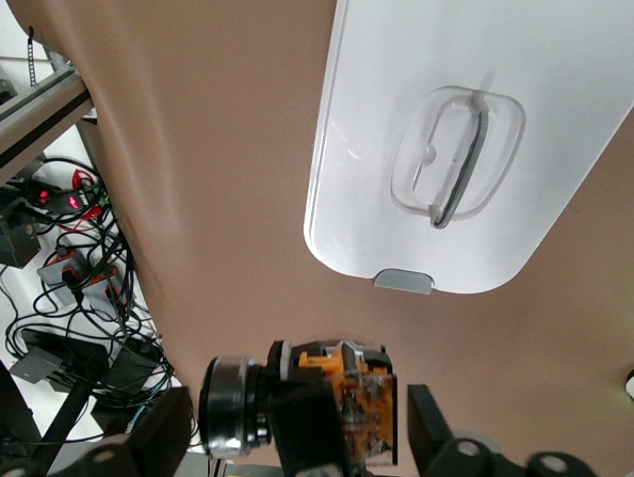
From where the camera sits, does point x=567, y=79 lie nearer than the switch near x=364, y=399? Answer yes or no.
no
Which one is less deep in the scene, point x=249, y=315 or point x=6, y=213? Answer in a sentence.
The nearer one is point x=6, y=213.
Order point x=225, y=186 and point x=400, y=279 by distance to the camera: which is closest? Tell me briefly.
Should be point x=400, y=279.
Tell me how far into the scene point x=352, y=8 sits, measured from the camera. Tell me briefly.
Around 286 mm.
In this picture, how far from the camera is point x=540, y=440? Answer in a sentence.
Point x=540, y=440 sits about 998 mm away.
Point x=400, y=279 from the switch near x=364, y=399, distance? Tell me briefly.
Estimated: 309 mm.
